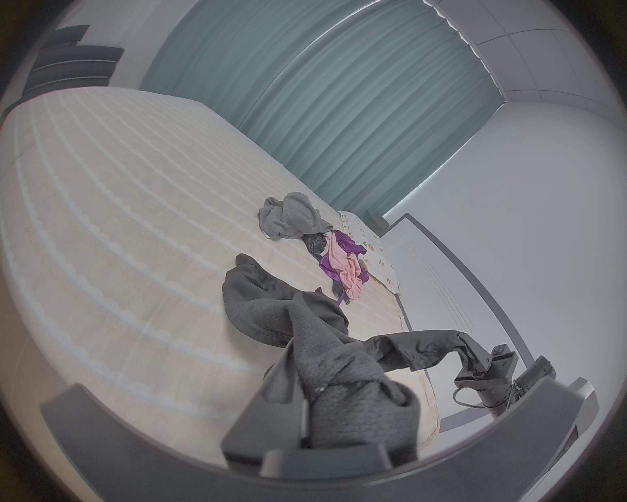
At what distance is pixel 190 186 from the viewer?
367 millimetres

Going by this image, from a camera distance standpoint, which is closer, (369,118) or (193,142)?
(193,142)

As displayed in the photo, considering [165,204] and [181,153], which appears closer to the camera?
[165,204]

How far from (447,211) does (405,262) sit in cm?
53.0

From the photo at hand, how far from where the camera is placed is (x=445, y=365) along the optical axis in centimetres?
52.9

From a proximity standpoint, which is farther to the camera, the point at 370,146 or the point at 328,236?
the point at 370,146

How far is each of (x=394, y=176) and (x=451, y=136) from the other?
793 mm

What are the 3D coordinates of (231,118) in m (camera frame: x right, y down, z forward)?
(-0.792, -1.282, 1.278)

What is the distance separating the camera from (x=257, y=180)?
0.685 m

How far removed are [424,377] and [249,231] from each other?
0.901 meters

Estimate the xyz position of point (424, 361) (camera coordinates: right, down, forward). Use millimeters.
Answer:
(149, 149, 176)

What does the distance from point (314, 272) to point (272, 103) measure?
5.264 ft

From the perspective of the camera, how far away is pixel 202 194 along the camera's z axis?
1.260ft

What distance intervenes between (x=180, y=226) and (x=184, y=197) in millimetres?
99

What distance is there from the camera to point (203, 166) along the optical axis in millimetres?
460

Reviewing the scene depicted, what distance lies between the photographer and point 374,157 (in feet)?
4.760

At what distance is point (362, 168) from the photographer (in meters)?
1.520

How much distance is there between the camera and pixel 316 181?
161.3 cm

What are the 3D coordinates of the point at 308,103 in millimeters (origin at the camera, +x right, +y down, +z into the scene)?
(-37, -1314, 1213)

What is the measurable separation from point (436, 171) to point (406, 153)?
1.270 feet

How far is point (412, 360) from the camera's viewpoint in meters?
0.179

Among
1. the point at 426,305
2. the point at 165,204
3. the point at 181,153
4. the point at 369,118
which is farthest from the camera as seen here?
the point at 369,118

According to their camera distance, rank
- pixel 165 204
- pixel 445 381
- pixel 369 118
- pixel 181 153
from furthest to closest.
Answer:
pixel 369 118 > pixel 445 381 > pixel 181 153 > pixel 165 204
